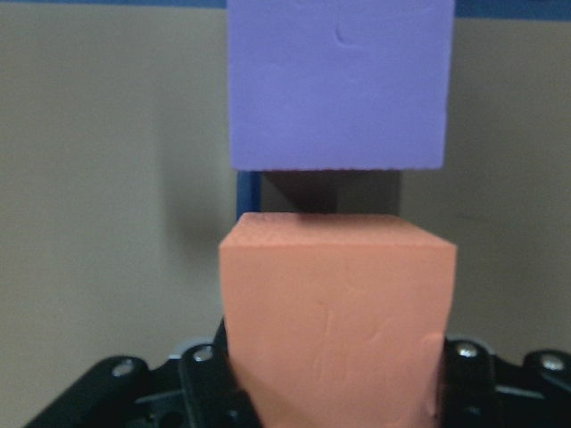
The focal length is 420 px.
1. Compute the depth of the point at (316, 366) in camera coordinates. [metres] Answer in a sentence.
From where the picture was taken, the point at (316, 366) is about 0.110 m away.
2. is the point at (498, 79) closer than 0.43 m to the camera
Yes
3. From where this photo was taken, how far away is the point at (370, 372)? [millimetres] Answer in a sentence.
Relative to the camera, the point at (370, 372) sits at a depth of 111 mm.
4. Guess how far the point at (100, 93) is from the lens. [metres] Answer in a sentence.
The estimated depth of the point at (100, 93) from the camera is 0.173 m.
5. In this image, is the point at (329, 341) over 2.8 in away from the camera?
Yes
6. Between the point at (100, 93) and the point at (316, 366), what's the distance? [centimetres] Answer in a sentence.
Taking depth into account, the point at (100, 93) and the point at (316, 366) are 13.9 cm apart.
